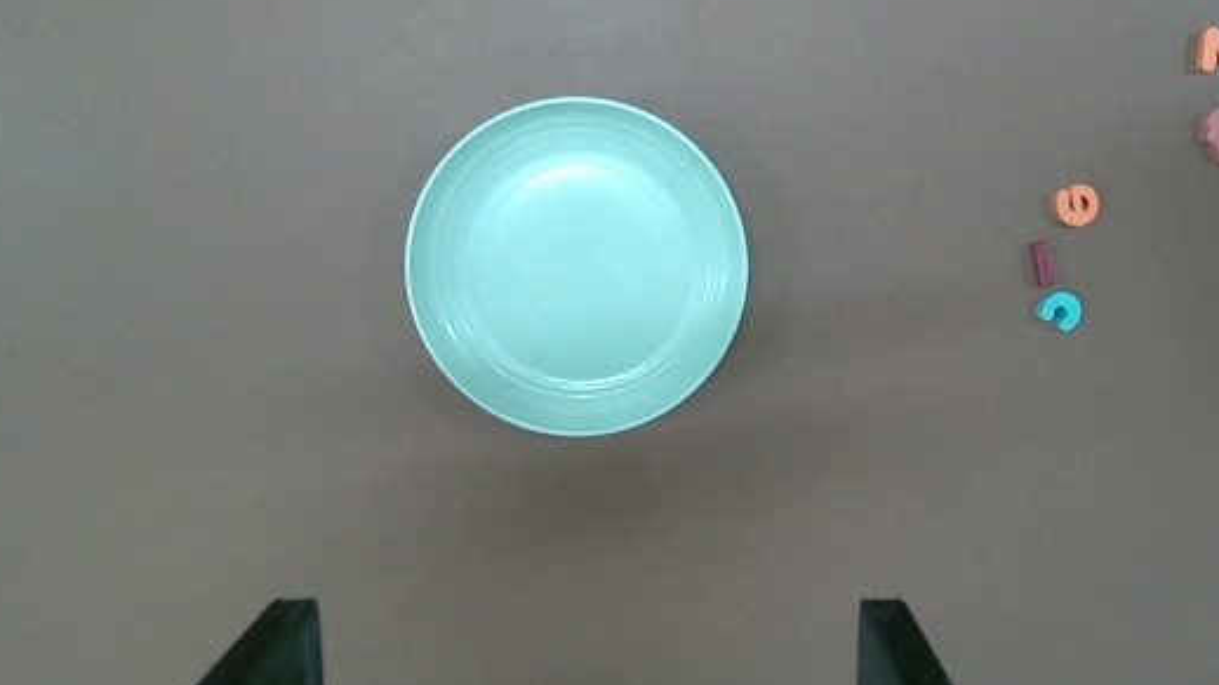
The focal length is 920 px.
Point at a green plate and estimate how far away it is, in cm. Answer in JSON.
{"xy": [577, 267], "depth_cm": 54.9}
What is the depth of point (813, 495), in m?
0.58
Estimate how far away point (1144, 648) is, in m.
0.60
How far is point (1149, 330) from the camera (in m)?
0.57
